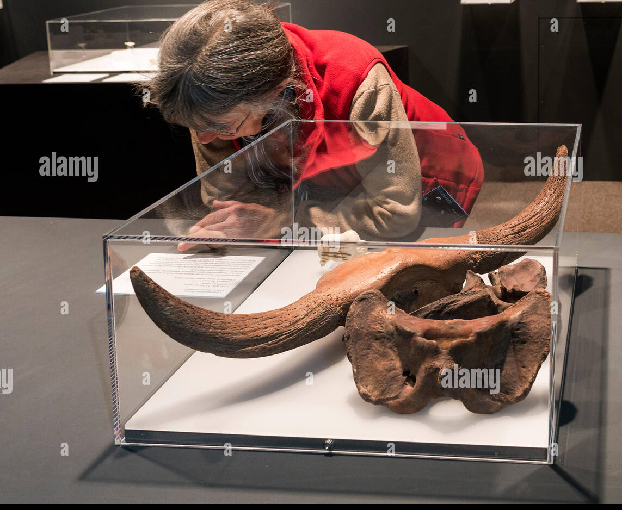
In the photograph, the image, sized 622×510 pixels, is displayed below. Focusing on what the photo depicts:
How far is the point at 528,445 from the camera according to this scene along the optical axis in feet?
3.38

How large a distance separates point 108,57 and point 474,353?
2.66 m

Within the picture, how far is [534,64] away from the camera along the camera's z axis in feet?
11.4

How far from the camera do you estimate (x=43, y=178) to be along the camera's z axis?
3360 mm

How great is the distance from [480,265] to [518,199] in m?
0.50

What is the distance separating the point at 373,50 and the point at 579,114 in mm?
2013

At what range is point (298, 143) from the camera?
1.77 m

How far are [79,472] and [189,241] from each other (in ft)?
1.12

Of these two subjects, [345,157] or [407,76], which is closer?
[345,157]

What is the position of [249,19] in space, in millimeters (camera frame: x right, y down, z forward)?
(-111, -425, 1429)

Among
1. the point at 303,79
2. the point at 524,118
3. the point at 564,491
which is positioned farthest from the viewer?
the point at 524,118

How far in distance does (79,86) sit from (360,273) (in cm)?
237

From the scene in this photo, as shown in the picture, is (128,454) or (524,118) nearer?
(128,454)

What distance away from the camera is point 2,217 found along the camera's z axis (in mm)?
2268

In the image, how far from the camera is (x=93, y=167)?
10.8ft

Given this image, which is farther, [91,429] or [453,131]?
[453,131]

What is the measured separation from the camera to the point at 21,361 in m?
1.39

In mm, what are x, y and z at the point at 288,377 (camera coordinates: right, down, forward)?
(-35, 186, 1199)

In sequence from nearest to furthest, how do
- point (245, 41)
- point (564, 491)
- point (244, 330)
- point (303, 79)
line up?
point (564, 491)
point (244, 330)
point (245, 41)
point (303, 79)

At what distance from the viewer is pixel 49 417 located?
3.96 feet

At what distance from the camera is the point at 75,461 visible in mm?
1079

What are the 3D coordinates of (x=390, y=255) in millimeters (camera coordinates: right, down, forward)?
(115, 1, 1141)

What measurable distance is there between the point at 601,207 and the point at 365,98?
211 centimetres
